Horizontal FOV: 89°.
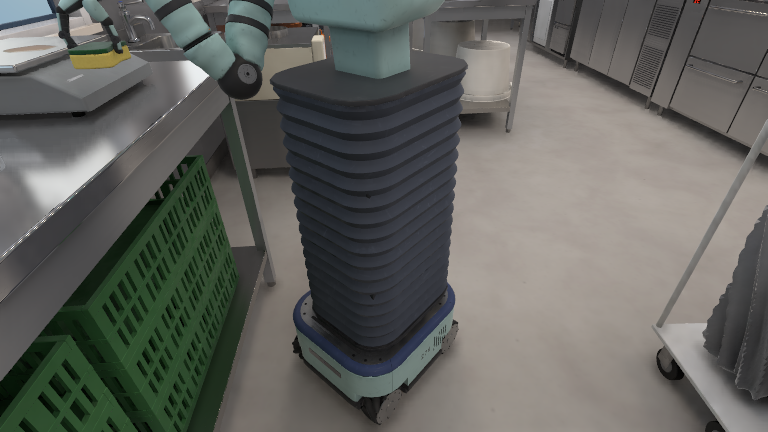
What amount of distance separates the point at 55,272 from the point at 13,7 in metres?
1.224

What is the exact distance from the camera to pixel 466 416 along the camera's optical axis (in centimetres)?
117.2

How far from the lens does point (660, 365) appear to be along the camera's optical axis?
4.190 ft

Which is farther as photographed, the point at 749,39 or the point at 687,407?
the point at 749,39

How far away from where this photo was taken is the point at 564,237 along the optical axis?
6.189ft

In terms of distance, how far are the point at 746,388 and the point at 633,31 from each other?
3314mm

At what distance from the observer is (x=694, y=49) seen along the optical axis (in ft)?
9.096

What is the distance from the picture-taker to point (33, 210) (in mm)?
488

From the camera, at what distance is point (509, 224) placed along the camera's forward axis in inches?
78.15

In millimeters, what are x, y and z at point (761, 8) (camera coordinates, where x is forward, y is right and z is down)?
(2300, 2219, -1220)

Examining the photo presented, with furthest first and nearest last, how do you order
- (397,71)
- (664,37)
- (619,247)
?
(664,37)
(619,247)
(397,71)

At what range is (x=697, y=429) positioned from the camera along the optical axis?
1126 millimetres

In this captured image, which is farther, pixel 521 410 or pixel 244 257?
pixel 244 257

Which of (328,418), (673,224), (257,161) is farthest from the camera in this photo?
(257,161)

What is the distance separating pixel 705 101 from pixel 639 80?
722 mm

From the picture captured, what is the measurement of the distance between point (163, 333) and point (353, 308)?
43.6 cm

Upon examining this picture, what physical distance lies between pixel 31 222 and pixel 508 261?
1.625 metres

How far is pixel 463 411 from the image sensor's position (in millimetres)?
1185

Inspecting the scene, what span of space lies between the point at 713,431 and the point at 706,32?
2764mm

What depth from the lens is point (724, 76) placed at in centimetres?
255.7

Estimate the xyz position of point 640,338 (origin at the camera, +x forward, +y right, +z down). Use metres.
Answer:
(1.392, 0.912, 0.436)

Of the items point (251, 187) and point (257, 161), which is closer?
point (251, 187)

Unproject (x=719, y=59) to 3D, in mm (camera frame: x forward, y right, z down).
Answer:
(2585, 2216, -1034)
